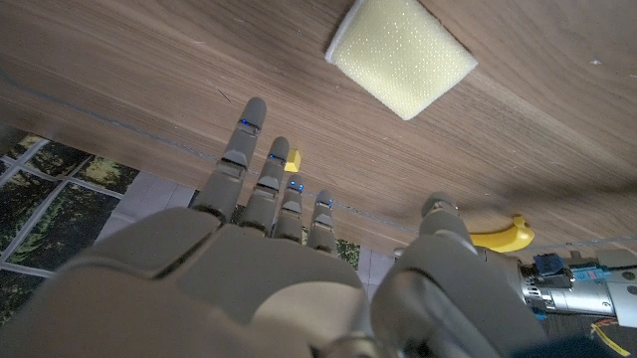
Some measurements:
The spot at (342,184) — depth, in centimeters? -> Around 47.7 cm.
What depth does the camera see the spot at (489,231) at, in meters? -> It's roughly 0.479 m from the lens.
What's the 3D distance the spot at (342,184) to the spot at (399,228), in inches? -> About 9.6 in apart.
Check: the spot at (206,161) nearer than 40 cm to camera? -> No
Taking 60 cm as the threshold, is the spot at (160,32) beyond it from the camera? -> No
